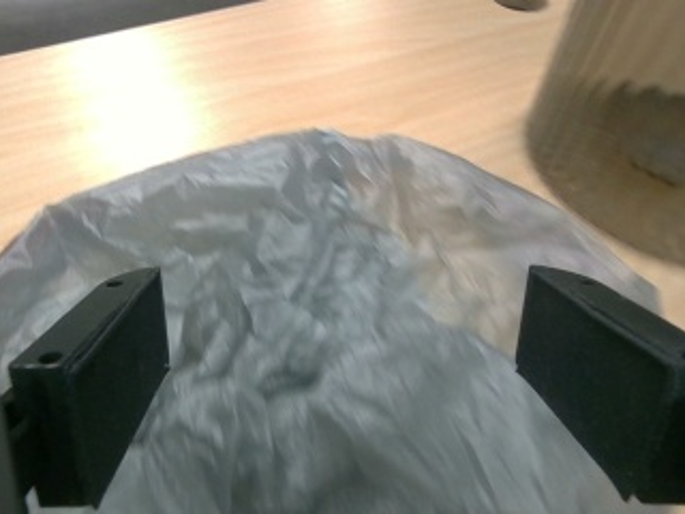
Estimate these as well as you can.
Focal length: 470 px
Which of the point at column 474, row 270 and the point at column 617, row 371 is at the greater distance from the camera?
In this photo, of the point at column 474, row 270 and the point at column 617, row 371, the more distant one is the point at column 474, row 270.
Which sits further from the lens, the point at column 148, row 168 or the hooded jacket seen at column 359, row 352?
I can't find the hooded jacket in this picture.
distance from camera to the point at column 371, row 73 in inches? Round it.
The distance between the camera and the point at column 371, row 73 comes out to 13 in.
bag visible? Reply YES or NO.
YES
